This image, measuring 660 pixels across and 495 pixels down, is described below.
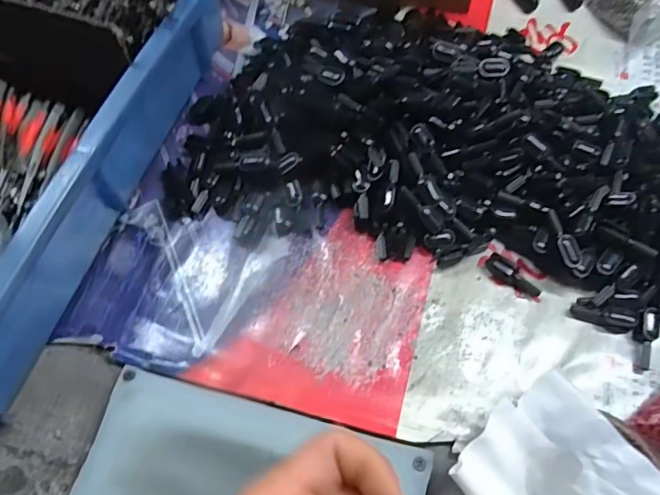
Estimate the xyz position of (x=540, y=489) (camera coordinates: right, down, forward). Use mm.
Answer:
(124, 143, 284)

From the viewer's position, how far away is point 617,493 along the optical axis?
275 mm

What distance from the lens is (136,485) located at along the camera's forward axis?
0.29 meters

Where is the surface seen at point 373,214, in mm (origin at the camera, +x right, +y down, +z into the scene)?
(32, -24, 369)

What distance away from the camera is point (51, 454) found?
1.020ft

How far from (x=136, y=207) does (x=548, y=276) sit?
0.31 m

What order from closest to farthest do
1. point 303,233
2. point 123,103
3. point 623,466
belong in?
point 623,466
point 123,103
point 303,233

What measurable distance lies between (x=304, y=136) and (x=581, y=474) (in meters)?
0.29

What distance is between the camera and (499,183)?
1.181 feet

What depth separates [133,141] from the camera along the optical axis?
0.37 m

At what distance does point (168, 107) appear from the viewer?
0.41 meters

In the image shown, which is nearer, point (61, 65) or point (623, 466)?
point (623, 466)

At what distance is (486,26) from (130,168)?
0.34 meters

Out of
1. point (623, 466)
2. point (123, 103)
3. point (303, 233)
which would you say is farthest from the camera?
point (303, 233)

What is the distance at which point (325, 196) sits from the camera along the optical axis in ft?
1.25

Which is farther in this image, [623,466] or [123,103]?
[123,103]

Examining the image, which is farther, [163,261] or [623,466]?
[163,261]

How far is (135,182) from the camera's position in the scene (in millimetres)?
392

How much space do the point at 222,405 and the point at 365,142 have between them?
206 millimetres

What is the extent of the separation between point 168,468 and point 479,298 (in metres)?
0.23

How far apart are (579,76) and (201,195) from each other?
1.106 ft

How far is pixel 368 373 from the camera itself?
328 millimetres

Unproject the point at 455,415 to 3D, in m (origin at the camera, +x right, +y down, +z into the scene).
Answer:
(0.080, 0.107, 0.311)
